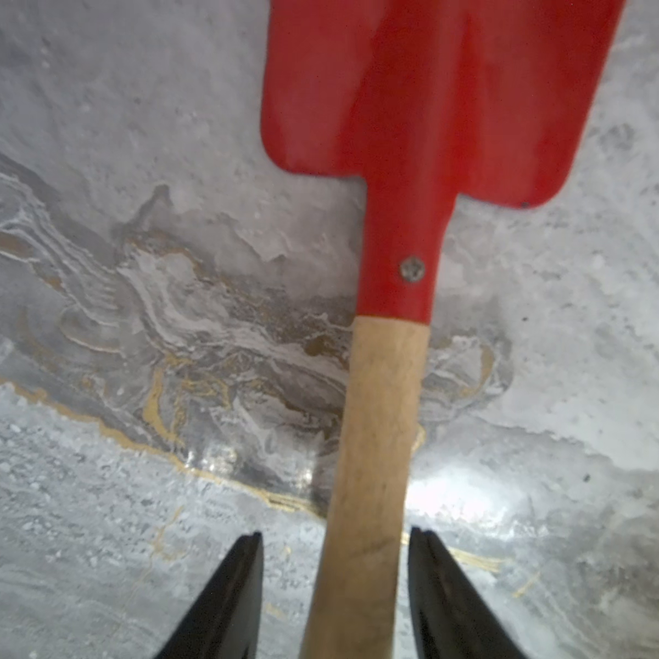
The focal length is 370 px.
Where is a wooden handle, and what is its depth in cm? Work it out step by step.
Position in the image: (353, 598)
Endpoints: (333, 487), (404, 496)
Size in the image = √((404 - 333)² + (496 - 487)²) = 72 px
Physical size ≈ 1.5 cm
Depth = focal length × physical size / size in the image = 370 × 1.5 / 72 = 7.7 cm
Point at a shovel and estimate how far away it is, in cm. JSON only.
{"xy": [430, 97], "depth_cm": 7.5}
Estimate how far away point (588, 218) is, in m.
0.089
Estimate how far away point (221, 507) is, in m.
0.109
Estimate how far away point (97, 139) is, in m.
0.083
